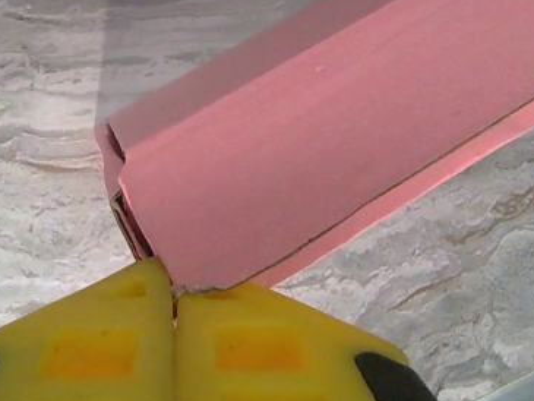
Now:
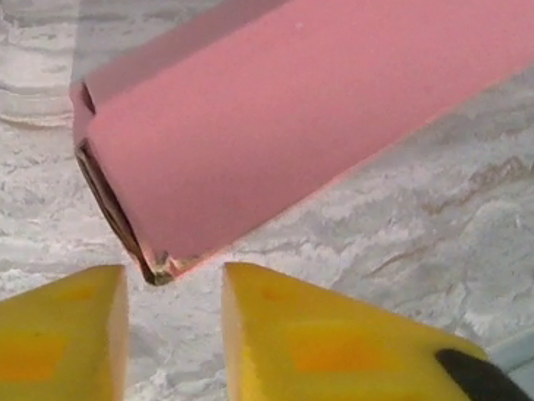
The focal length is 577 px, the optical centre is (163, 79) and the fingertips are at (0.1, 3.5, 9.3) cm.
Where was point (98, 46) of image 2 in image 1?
[121, 88]
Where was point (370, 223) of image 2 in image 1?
[394, 255]
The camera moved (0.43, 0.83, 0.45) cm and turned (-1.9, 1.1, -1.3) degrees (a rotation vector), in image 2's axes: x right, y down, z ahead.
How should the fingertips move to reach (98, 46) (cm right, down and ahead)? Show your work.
In image 1: (121, 88)
Lens distortion: small
Corrected for the turn = (121, 88) rotated by (1.9, -1.1, 1.3) degrees = (110, 68)
Parallax in y = 68 - 46 = 22 px
Pixels from centre = 68 - 79 = -11 px
Depth = (focal length · move down - pixels from centre · move ahead) / parallax = (577 · 0.83 - (-11) · 0.45) / 22 = (478.91 - (-4.95)) / 22 = 483.86 / 22 = 22.0 cm
Right of the camera = (x - centre x) · depth / focal length = (98 - 163) · 22.0 / 577 = -2.5 cm
Down from the camera = (y - centre y) · depth / focal length = (46 - 79) · 22.0 / 577 = -1.3 cm
Offset = (right, down, depth) - fingertips = (-2.5, -1.3, 22.0) - (0.1, 3.5, 9.3) = (-2.6, -4.8, 12.7) cm
Between the fingers? no
